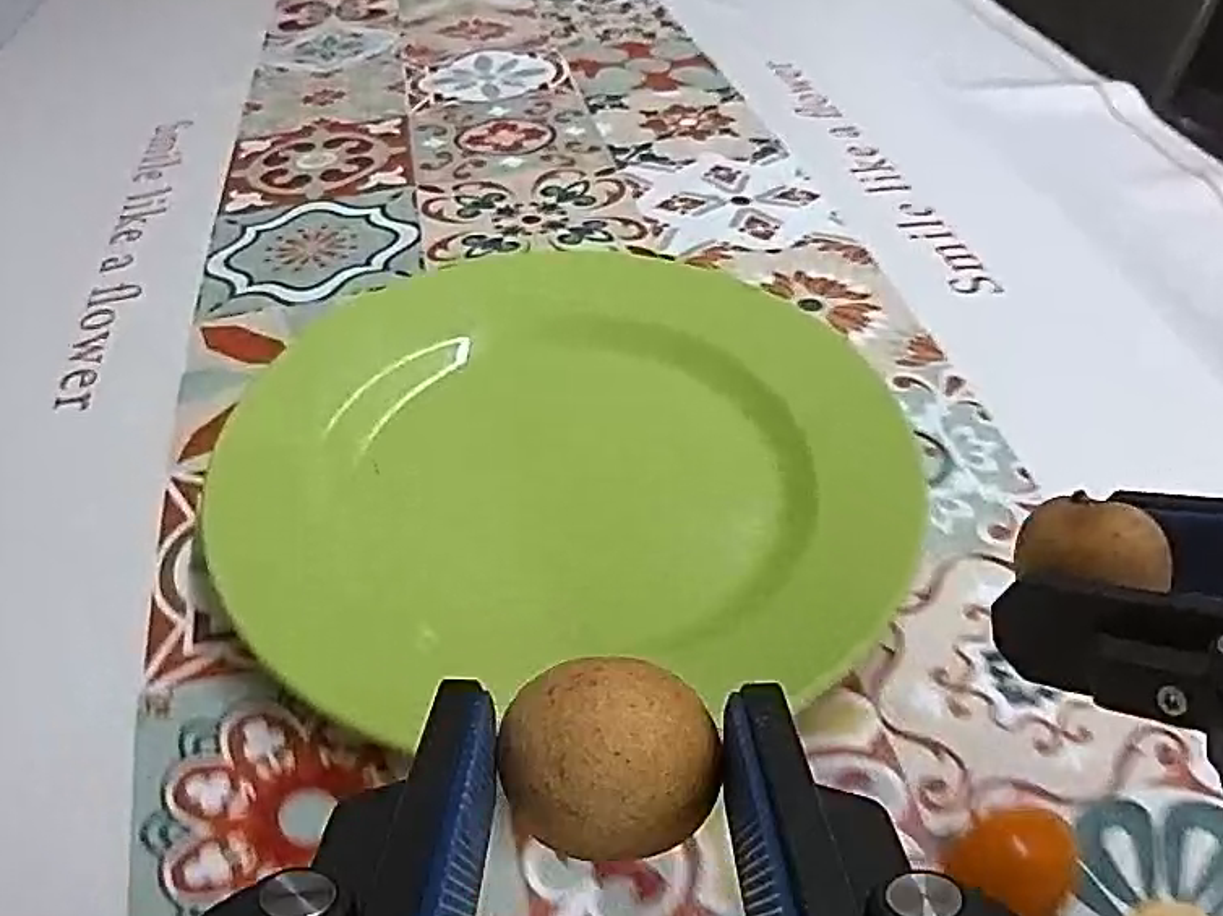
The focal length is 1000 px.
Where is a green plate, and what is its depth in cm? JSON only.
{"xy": [498, 472], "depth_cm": 31.3}
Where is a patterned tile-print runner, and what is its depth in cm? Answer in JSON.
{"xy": [453, 91], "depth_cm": 55.6}
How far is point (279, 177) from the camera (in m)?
0.478
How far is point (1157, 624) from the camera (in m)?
0.126
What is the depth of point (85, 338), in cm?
37.8
